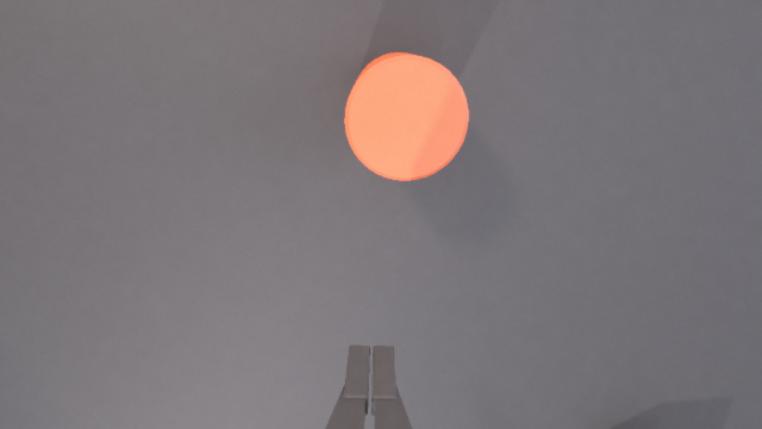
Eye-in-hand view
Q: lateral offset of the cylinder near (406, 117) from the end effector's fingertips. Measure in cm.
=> right by 1.2
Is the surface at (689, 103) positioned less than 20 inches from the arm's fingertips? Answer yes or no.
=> yes
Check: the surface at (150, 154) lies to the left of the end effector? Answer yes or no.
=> yes
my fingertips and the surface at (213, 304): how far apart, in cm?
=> 14.0
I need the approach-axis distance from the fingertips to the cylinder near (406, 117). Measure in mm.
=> 36
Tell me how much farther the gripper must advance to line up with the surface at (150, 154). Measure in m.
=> 0.091
